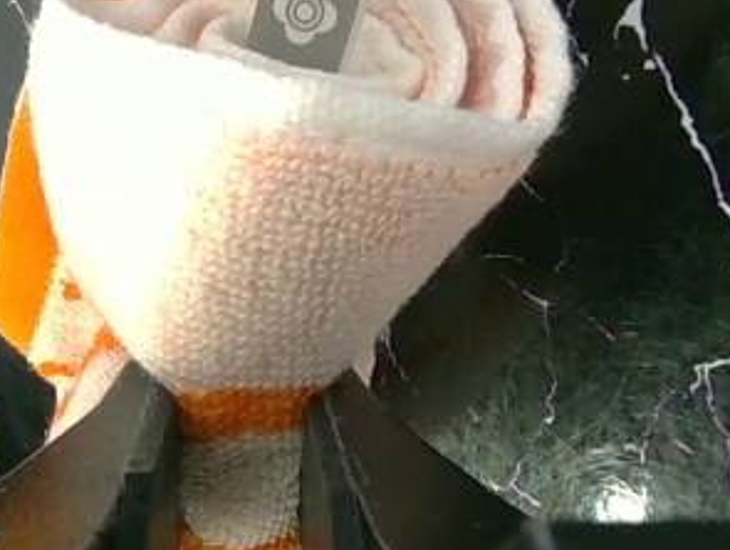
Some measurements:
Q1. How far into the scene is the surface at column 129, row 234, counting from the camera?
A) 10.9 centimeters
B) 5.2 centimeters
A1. A)

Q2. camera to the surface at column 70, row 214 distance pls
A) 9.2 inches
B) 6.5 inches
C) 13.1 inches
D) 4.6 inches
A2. D)

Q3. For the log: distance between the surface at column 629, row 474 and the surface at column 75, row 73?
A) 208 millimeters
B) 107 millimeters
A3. B)

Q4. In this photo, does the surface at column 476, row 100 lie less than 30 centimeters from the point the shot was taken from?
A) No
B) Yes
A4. B)

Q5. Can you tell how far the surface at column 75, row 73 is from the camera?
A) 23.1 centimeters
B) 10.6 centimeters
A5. B)

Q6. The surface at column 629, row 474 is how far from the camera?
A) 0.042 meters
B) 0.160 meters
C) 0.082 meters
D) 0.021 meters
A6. B)

